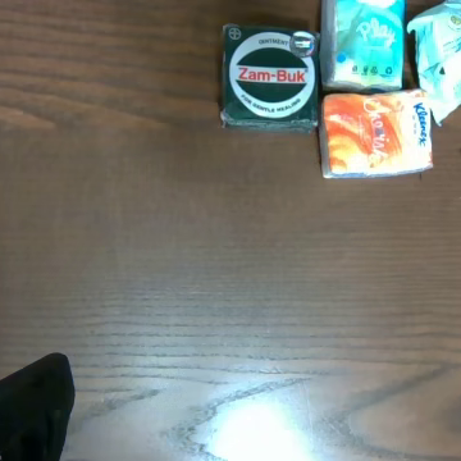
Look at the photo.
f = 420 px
**Determine whether the teal tissue pack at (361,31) must move left or right to become horizontally centred in the image.
[A] left
[B] right**
[A]

**To bring the black ointment box at (270,53) to the teal tissue pack, is the motion to the right or to the left in the image?
[A] right
[B] left**
[A]

**Is the width of the black ointment box at (270,53) shorter than 29mm?
[A] No
[B] Yes**
[A]

